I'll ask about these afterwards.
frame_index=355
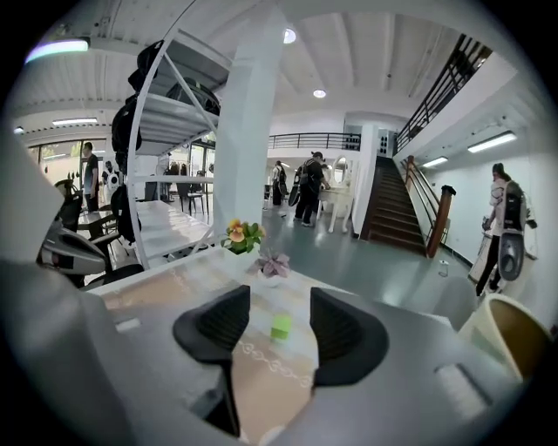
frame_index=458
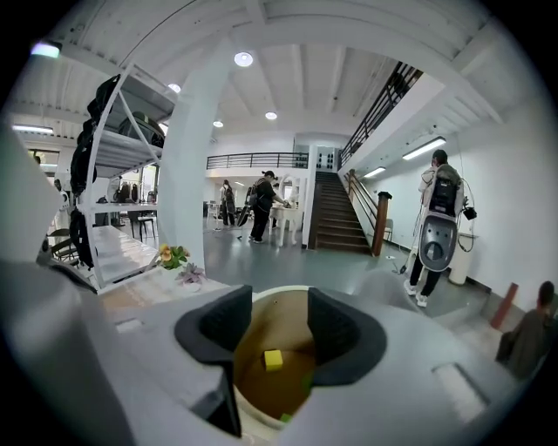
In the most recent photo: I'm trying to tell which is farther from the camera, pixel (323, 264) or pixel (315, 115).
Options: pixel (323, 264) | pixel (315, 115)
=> pixel (315, 115)
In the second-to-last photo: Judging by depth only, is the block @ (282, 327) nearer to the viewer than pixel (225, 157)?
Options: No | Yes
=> Yes
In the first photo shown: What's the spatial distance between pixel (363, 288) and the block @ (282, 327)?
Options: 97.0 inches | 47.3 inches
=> 47.3 inches
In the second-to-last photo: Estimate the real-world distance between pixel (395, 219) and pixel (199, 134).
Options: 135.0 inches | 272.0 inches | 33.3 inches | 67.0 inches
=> 135.0 inches
